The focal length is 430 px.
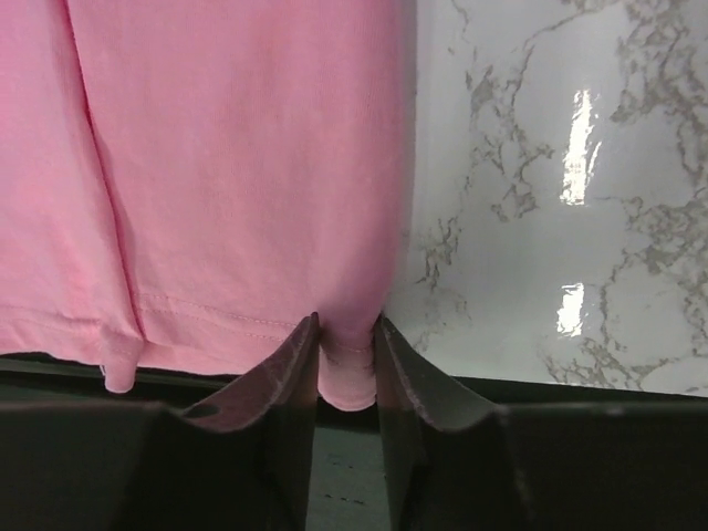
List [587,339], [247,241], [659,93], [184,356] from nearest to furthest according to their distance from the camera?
[659,93], [587,339], [247,241], [184,356]

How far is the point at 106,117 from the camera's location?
0.152 m

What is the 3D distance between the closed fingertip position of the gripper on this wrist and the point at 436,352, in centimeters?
3.2

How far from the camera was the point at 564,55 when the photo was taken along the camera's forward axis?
0.107m

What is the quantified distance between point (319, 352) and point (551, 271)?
7.6 centimetres

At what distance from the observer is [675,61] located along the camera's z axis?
101mm

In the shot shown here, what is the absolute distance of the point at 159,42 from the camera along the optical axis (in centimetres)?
13.6

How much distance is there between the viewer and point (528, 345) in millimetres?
138

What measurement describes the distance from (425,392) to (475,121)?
3.00 inches

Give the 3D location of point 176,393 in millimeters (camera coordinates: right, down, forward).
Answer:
(-83, 60, 204)

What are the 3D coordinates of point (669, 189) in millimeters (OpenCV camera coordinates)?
(82, -20, 110)

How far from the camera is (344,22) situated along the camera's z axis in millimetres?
114

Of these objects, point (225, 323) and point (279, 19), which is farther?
point (225, 323)

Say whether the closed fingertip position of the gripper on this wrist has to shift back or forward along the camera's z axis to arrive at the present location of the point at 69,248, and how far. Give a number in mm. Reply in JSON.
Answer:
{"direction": "forward", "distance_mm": 31}

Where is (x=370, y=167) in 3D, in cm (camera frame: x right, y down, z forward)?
(0.5, -2.8, 12.4)

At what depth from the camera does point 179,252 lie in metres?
0.166

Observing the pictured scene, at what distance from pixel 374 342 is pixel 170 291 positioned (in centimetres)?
8.5

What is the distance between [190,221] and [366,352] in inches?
3.16

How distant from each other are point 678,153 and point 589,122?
0.074 feet

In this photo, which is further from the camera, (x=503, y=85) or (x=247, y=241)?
(x=247, y=241)

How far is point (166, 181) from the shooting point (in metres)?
0.156

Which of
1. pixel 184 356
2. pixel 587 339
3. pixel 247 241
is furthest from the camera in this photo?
pixel 184 356

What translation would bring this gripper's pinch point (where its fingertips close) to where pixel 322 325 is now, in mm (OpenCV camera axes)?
(-8, 0, 1)

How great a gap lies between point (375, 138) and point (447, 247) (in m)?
0.040

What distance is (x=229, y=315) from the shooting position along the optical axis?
6.61 inches

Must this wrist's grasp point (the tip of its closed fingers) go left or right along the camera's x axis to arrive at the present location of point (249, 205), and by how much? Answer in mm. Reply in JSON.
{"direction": "left", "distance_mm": 33}

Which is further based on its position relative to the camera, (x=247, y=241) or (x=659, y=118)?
(x=247, y=241)
